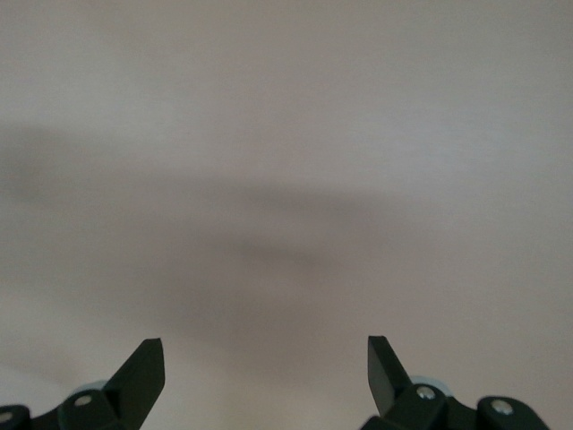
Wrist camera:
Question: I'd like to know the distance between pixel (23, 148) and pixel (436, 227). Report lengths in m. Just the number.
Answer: 0.74

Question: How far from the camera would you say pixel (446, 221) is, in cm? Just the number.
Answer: 48

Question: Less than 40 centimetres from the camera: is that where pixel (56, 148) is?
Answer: No

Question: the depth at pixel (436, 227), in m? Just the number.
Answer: 0.49

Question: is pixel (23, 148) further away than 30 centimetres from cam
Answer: Yes

